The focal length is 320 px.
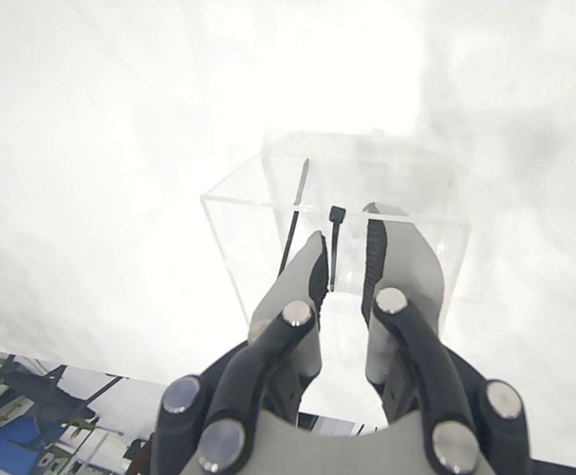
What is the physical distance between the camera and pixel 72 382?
327.6 cm

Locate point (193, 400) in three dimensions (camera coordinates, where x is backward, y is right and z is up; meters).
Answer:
(-0.074, -0.020, -0.037)

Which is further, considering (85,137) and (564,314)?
(85,137)

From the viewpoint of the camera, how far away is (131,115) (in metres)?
0.161

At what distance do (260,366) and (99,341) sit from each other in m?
0.368

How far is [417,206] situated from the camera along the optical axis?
0.423ft

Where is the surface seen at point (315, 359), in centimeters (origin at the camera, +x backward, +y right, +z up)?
(-8.8, 1.0, -3.5)

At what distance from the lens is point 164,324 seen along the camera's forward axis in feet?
0.977

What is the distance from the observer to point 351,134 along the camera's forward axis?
12.2cm

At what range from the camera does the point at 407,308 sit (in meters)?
0.081

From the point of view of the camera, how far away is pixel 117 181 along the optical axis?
0.644 ft

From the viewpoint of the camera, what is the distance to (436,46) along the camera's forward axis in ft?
0.300

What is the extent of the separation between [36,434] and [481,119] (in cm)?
262.7

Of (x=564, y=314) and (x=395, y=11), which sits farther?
(x=564, y=314)

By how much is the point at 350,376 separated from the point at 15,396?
2.972 metres

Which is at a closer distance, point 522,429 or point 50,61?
point 522,429

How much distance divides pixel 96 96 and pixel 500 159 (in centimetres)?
18.1

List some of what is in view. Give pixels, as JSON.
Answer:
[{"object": "small clear box", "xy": [229, 235]}, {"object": "upright black zip tie", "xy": [335, 235]}]
